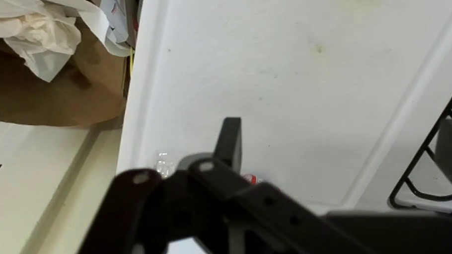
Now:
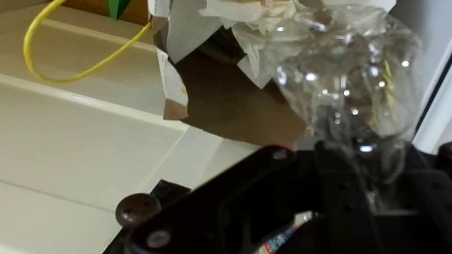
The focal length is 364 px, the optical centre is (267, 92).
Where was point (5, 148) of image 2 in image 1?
out of view
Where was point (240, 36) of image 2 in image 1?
[13, 44]
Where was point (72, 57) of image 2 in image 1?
out of view
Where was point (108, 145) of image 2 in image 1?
out of view
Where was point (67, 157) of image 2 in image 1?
out of view
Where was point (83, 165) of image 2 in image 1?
out of view
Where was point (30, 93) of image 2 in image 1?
out of view
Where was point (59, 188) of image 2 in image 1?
out of view
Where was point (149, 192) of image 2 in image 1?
out of view
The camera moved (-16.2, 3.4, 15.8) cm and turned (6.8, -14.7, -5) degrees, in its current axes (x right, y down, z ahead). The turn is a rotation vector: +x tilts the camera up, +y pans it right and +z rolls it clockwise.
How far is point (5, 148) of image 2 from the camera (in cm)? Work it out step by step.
Match in image 1: out of view, so can't triangulate
Depth ≈ 62.9 cm
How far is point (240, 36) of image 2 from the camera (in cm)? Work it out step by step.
Match in image 1: (13, 44)
Lens distortion: small
Corrected for the turn = (13, 44) rotated by (-6.8, 14.7, 5) degrees = (137, 76)
Disparity in x = 137 - 240 = -103 px
Pixels from centre = 137 - 267 = -130 px
Depth = (focal length × move right - pixels from centre × move ahead) / disparity = (364 × (-16.2) - (-130) × 15.8) / (-103) = (-5896.8 - (-2054)) / (-103) = -3842.8 / (-103) = 37.3 cm
